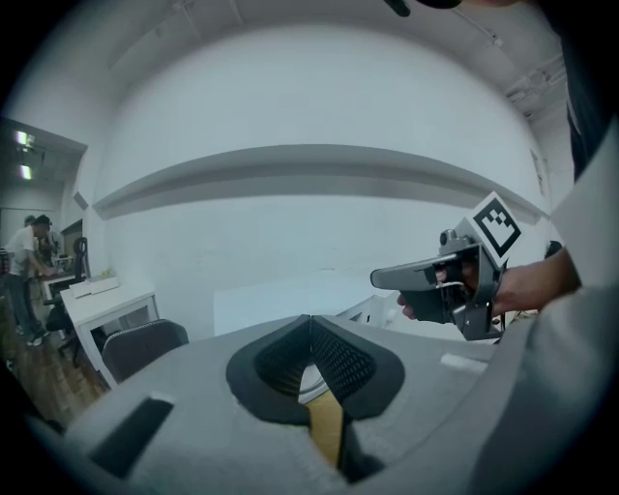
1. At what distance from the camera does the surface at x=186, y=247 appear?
Roughly 65.8 centimeters
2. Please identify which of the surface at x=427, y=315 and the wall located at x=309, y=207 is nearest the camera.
The surface at x=427, y=315
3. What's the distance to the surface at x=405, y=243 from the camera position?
Roughly 64.9 centimeters
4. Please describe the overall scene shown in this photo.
The photo is a wide, fisheye view of a bright room with white walls, with dark textured gripper fingers in the foreground. On the right, a person's hand holds a handheld device bearing a black-and-white square marker. On the left, there is a white desk with a dark chair, and people stand in the background.
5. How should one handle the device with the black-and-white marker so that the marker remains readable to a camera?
Hold it by the grip, keeping the marker uncovered.
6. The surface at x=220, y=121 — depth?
Roughly 46.3 centimeters
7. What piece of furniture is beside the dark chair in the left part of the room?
A white desk.
